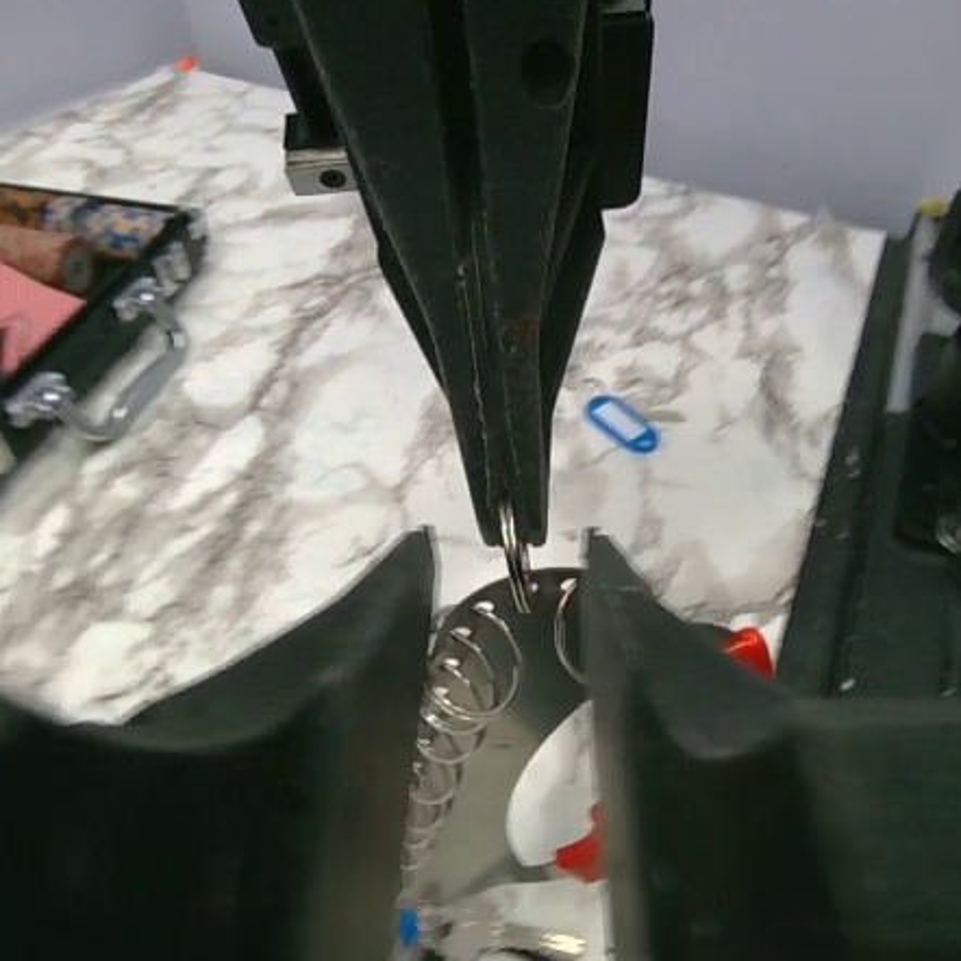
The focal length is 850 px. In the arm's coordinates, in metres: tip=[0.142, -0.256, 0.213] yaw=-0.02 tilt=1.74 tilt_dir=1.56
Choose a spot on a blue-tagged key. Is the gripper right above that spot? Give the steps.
Blue-tagged key: pixel (614, 416)
Where the gripper would land: (506, 623)
Offset right in the image ≈ 0.055 m
Offset up in the image ≈ 0.282 m
Image right, in the arm's axes = (cos(yaw), sin(yaw)) = (cos(-0.02), sin(-0.02)) = (1.000, -0.020)
Image up, in the arm's axes = (-sin(yaw), cos(yaw)) = (0.020, 1.000)
Move = offset right × image right + offset up × image up = 0.055 × (1.000, -0.020) + 0.282 × (0.020, 1.000) = (0.061, 0.281) m
Goal = tip + move = (0.142, -0.256) + (0.061, 0.281) = (0.203, 0.025) m
Distance to move = √(0.061² + 0.281²) = 0.288 m
Lined up (within 0.02 m)? 0.288 ≥ 0.02, so no
